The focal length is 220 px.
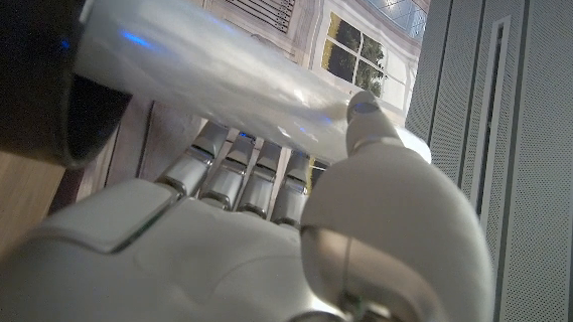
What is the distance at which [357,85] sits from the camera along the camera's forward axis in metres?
0.694

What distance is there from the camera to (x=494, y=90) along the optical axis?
1252mm

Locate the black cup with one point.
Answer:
(33, 63)

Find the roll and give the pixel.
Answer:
(216, 68)

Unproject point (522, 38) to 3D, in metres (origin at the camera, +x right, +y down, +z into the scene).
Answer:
(1.264, -0.608, 1.226)

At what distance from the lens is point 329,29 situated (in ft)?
2.103

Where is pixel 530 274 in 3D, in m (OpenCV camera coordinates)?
(1.002, 0.431, 0.946)

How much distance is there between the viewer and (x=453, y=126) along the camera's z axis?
1371mm

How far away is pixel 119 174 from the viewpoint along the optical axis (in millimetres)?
421

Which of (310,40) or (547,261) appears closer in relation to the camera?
(310,40)

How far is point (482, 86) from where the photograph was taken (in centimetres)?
130.8

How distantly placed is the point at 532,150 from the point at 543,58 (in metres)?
0.444

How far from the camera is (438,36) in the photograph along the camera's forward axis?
5.391 ft

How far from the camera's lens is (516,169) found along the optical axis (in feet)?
3.551

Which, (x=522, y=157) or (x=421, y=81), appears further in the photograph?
(x=421, y=81)

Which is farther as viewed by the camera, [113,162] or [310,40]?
[310,40]

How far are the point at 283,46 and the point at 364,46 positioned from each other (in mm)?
290

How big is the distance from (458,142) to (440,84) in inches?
16.93

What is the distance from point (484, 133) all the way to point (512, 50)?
448 millimetres
